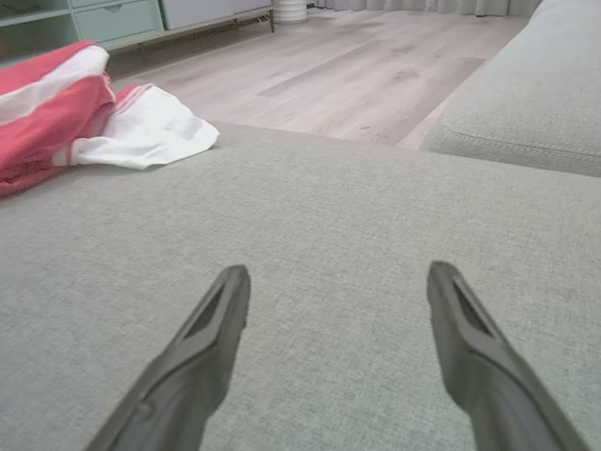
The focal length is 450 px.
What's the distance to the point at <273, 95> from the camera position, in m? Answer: 1.861
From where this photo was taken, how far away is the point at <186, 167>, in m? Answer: 0.378
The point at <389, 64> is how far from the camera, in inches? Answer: 85.2
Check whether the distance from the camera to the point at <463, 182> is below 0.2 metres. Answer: no
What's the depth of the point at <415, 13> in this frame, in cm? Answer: 349.0
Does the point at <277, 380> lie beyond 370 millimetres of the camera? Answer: no
